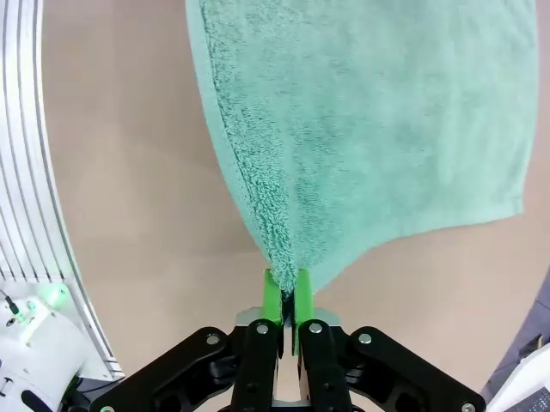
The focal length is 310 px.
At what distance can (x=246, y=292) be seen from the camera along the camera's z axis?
27.5 centimetres

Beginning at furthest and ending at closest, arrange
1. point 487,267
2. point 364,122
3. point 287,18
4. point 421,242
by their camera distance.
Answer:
point 487,267 > point 421,242 > point 364,122 > point 287,18

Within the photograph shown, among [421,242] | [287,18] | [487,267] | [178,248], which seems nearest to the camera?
[287,18]

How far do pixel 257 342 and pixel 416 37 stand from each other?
0.224 meters

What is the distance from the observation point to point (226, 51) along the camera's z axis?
15.2 centimetres

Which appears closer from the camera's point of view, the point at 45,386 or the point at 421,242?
the point at 421,242

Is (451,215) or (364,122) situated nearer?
(364,122)

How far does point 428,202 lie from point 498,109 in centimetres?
11.5

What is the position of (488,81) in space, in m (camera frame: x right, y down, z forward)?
(0.189, -0.117, 0.213)

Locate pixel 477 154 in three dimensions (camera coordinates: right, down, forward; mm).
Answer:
(185, -54, 242)

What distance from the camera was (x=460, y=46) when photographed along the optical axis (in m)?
0.200

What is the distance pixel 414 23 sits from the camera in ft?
0.613

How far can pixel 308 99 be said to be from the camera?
0.187 metres

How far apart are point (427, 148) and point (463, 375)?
41.8cm

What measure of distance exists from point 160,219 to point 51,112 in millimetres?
128

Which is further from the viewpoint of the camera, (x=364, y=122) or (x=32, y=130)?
(x=32, y=130)

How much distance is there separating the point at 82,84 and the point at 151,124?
6.6 centimetres

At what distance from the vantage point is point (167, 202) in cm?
23.3

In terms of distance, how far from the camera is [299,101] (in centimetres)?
18.6

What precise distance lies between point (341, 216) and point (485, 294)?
255mm

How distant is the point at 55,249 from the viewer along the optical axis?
383 mm

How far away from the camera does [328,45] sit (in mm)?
179

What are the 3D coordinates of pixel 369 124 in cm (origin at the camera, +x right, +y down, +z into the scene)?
(6.5, -6.2, 20.4)
